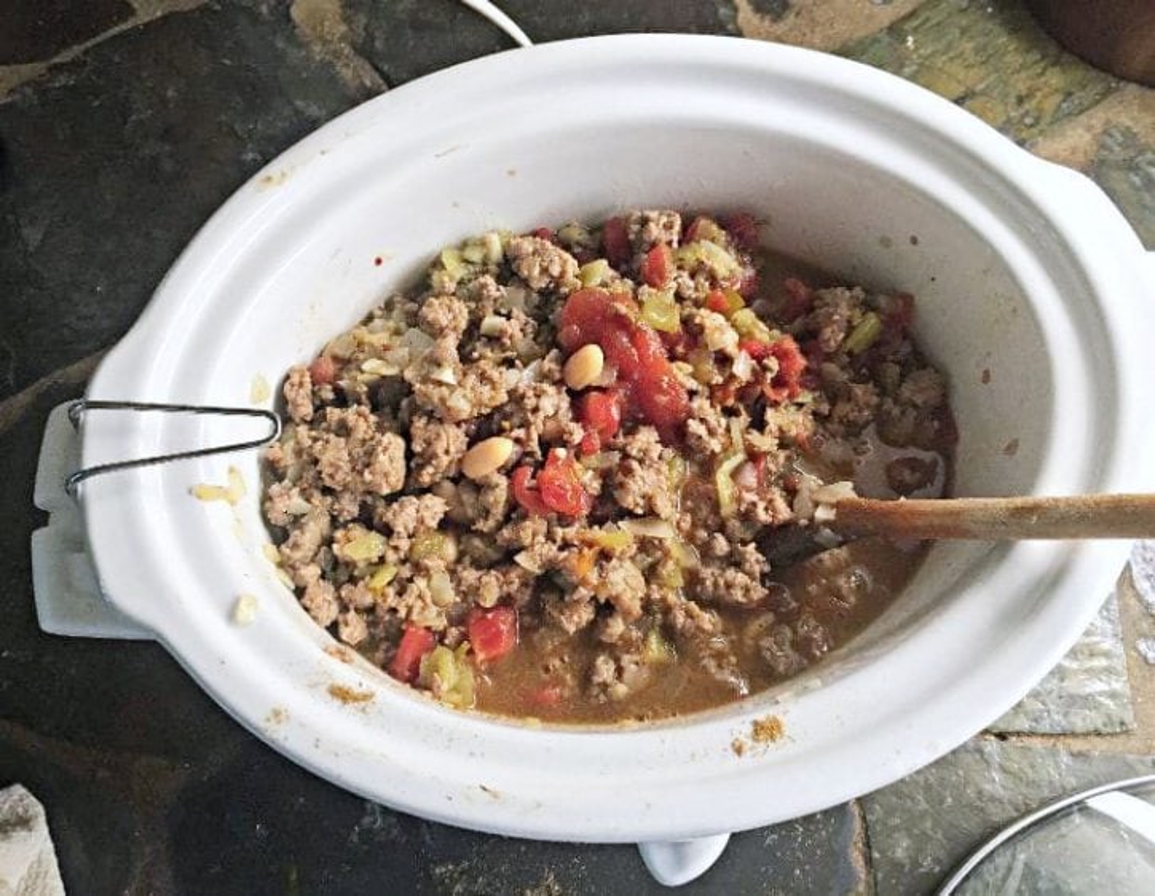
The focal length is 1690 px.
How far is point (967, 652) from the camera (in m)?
0.538
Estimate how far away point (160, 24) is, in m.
0.768
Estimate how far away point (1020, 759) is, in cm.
68.7
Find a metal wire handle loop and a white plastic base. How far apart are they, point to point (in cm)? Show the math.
Metal wire handle loop: at (165, 458), depth ≈ 54.4 cm
White plastic base: at (69, 549), depth ≈ 56.1 cm
Offset across the image ≈ 4.7 cm
Depth offset = 56.1 - 54.4 = 1.7 cm
Distance = √(offset across the image² + depth offset²) = √(4.7² + 1.7²) = 5.0 cm
